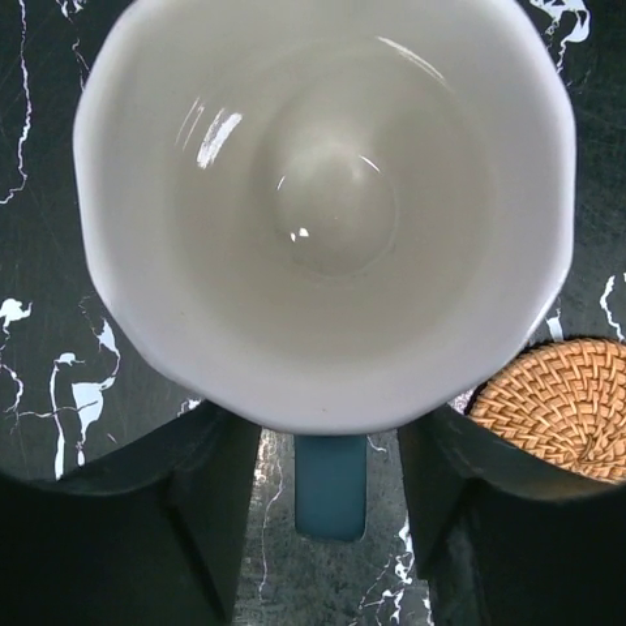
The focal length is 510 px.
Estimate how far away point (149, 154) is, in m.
0.089
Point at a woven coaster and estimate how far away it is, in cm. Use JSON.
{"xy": [594, 407], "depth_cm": 20.1}
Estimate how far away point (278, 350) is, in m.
0.098
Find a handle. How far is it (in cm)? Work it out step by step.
Location: (329, 498)
Opposite edges: (296, 488), (365, 488)
Span in the image = 365 - 296 = 69 px
Actual span ≈ 1.4 cm
Distance = focal length · actual span / span in the image = 510 · 1.4 / 69 = 10.3 cm
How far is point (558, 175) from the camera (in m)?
0.080
